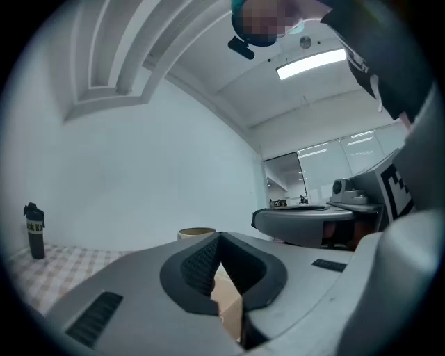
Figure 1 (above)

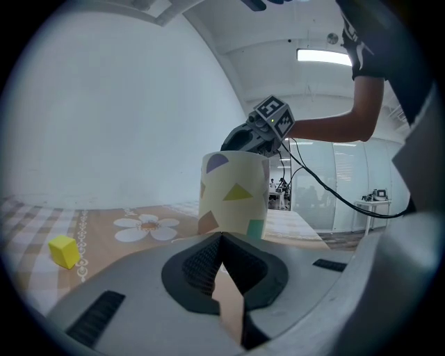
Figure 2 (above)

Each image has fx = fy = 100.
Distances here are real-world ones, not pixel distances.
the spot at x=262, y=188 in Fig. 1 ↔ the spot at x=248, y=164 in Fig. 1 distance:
72 centimetres
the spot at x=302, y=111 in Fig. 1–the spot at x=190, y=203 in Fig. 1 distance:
344 centimetres
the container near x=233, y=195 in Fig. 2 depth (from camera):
19 centimetres
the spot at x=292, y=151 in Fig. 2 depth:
225 centimetres
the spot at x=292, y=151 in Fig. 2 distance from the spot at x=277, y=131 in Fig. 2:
264 centimetres
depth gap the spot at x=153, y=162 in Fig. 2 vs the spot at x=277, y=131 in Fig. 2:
22 centimetres
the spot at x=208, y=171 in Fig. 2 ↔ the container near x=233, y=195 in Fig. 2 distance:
8 centimetres
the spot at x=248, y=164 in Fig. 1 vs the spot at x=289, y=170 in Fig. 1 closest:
the spot at x=248, y=164 in Fig. 1
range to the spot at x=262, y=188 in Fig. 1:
232 centimetres
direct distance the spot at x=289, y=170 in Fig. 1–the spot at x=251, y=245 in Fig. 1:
295 centimetres
